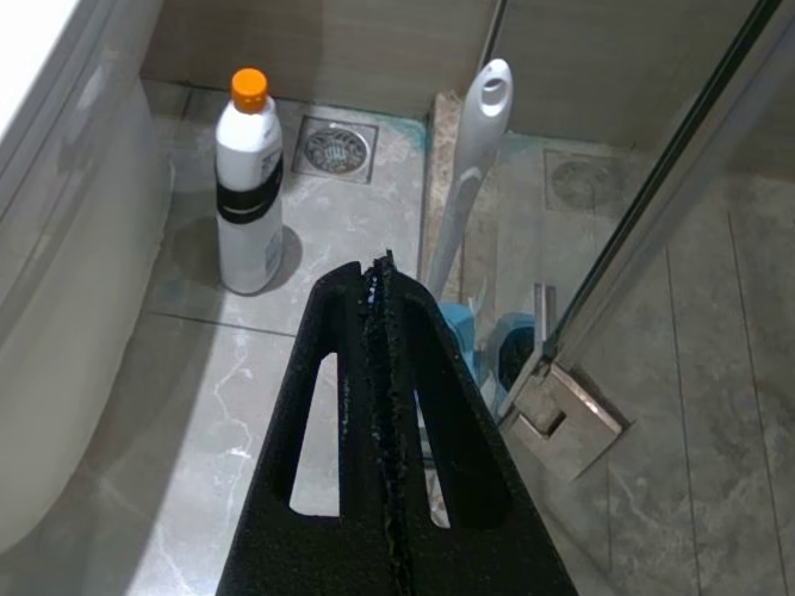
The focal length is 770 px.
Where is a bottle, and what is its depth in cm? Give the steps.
Pixel: (249, 138)
Opposite edges: (217, 181), (281, 181)
Size in pixels = 281 - 217 = 64 px
Real size ~ 5.9 cm
Depth = focal length * real size / size in pixels = 770 * 5.9 / 64 = 71.0 cm
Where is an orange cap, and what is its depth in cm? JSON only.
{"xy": [249, 81], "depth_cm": 64.0}
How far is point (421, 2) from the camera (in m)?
0.827
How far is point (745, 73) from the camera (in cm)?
27.4
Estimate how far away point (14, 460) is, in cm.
62.6
